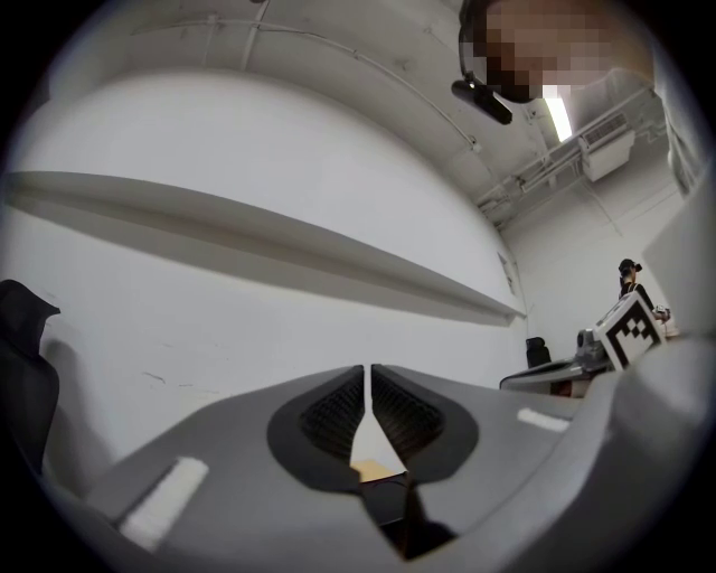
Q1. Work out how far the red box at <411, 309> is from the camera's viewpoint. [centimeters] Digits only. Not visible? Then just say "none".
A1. none

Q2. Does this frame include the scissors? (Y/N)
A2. N.

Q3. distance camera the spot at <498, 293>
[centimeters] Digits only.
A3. 120.8

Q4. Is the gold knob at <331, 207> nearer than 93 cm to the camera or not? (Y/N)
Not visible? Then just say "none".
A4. none

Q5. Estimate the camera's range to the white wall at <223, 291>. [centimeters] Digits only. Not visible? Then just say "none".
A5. 43.0

